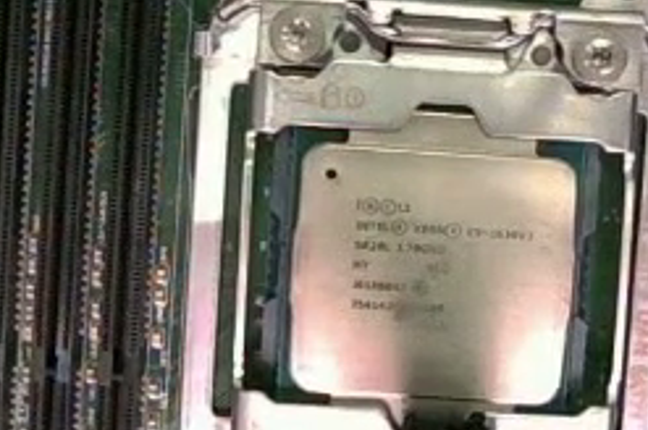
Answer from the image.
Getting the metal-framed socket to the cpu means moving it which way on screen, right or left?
right
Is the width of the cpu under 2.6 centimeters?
no
